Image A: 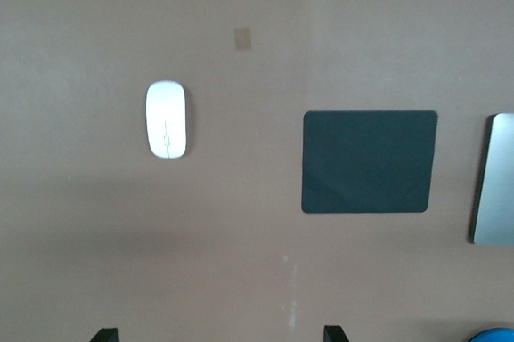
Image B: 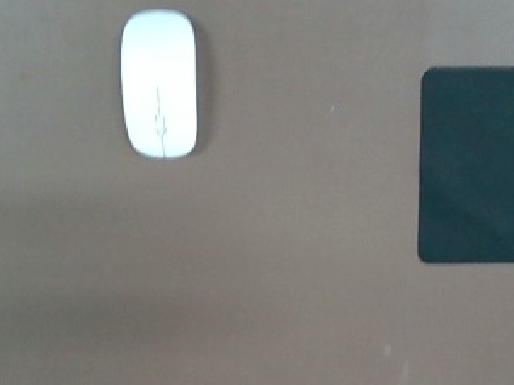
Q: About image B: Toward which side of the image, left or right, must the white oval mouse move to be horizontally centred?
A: right
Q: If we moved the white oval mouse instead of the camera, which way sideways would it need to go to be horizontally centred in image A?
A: right
